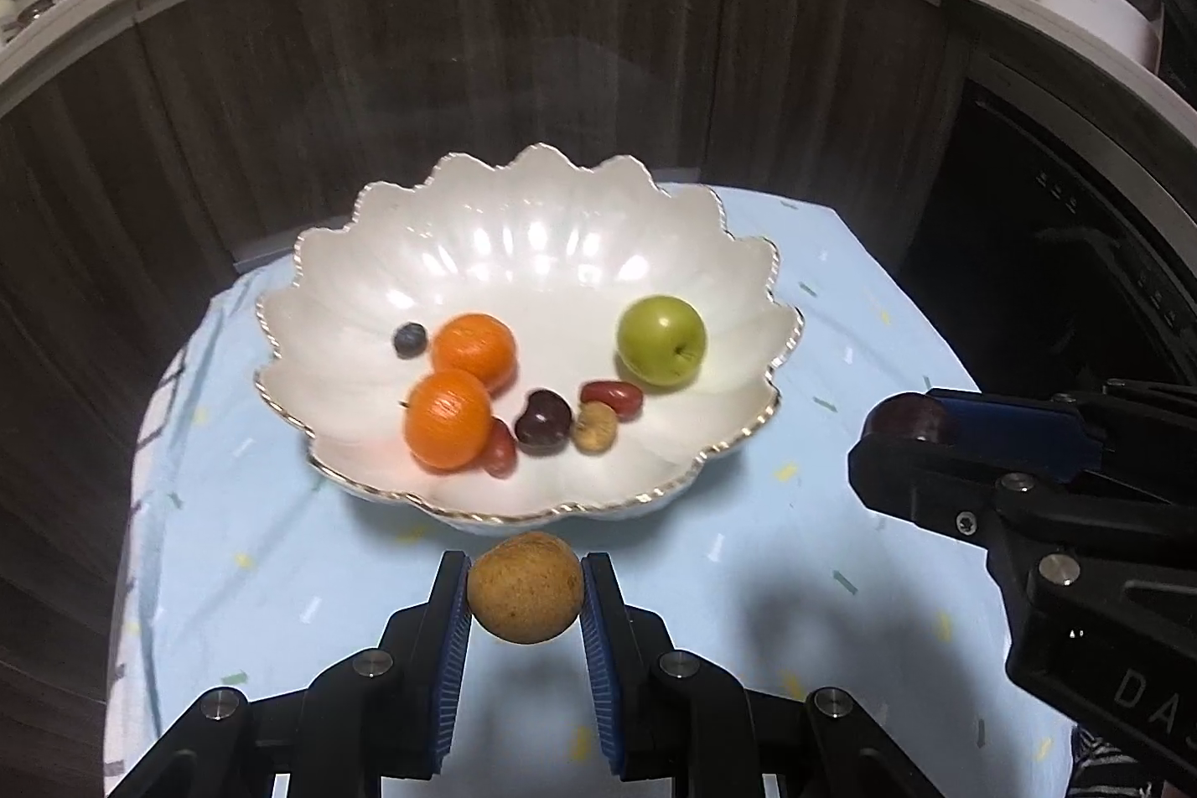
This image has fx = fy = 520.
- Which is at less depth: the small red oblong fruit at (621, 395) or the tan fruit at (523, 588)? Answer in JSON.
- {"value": "tan fruit"}
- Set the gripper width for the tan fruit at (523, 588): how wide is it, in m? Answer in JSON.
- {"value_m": 0.025}
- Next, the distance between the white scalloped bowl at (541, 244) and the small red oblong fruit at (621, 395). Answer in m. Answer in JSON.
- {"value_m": 0.147}
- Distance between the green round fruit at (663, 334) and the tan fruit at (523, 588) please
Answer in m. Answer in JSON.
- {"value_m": 0.181}
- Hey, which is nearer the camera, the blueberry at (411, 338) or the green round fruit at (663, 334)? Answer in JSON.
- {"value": "green round fruit"}
